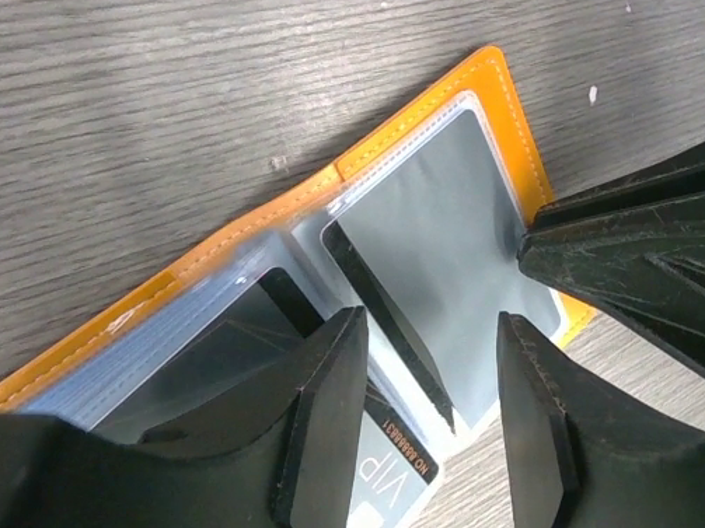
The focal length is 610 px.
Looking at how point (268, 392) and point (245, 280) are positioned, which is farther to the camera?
point (245, 280)

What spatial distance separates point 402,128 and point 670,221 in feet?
0.229

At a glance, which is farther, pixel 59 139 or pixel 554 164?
pixel 554 164

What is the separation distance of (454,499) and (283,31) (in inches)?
6.18

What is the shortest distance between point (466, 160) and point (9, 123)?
0.102 meters

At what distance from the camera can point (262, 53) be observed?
5.42 inches

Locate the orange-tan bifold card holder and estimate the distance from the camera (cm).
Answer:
(505,111), 16.5 cm

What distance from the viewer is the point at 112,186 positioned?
13.3cm

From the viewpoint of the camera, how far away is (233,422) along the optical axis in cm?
8.4

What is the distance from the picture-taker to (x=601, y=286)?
6.24 inches

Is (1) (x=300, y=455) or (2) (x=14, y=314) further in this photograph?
(2) (x=14, y=314)

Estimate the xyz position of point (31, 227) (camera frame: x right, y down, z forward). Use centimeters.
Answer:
(-6.3, -0.7, 12.9)

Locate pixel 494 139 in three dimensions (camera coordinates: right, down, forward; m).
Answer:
(0.040, -0.035, 0.165)

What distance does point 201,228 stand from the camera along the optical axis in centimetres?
14.3

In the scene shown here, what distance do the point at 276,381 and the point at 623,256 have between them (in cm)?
9.7

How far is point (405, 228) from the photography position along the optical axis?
15.8 cm

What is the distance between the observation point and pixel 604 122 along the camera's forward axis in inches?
7.37

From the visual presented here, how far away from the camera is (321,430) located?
0.310ft
